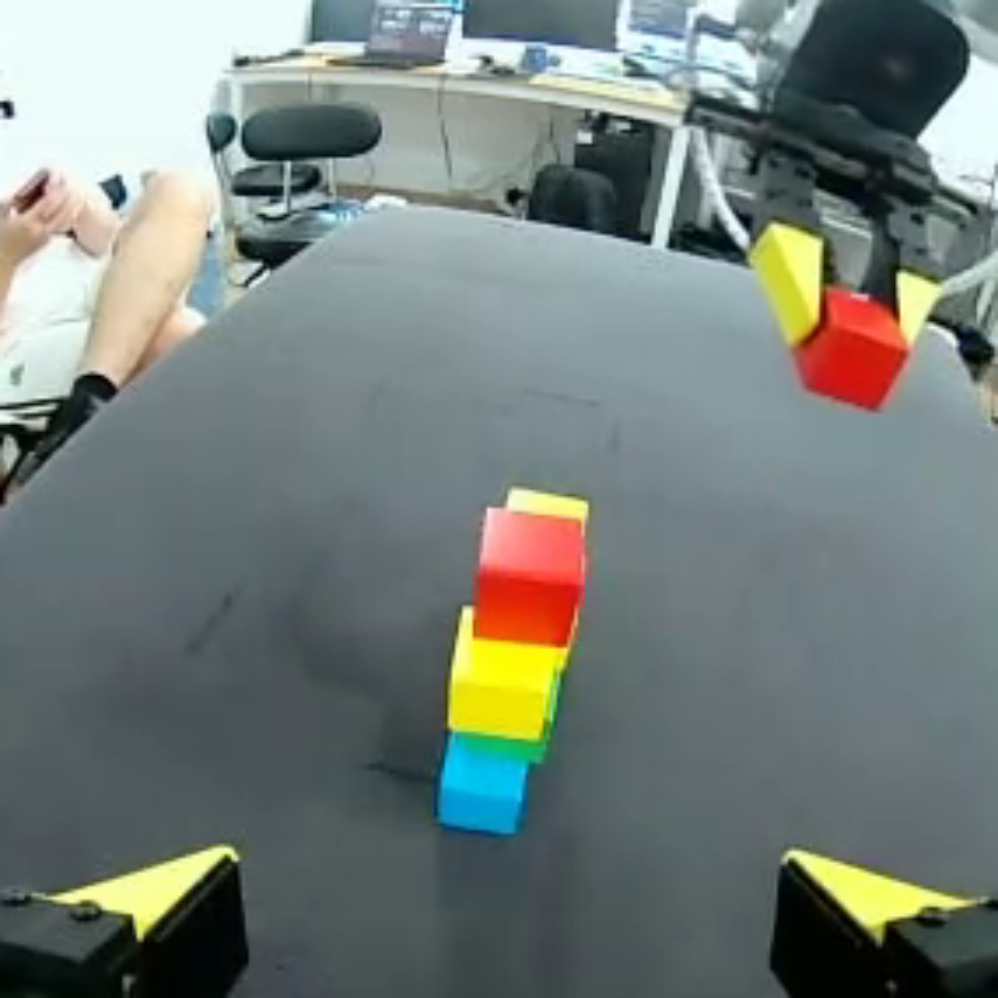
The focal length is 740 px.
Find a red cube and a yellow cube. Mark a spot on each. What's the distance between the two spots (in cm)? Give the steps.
Red cube: pixel (530, 579), depth ≈ 21.1 cm
Yellow cube: pixel (499, 681), depth ≈ 22.0 cm
Offset across the image ≈ 3.2 cm
Depth offset = 22.0 - 21.1 = 0.9 cm
Total distance = sqrt(offset across the image^2 + depth offset^2) = sqrt(3.2^2 + 0.9^2) = 3.3 cm
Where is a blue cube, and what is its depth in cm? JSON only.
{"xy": [484, 786], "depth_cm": 26.0}
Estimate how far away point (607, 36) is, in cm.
222.8
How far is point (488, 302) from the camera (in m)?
0.60
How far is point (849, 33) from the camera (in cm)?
19.3
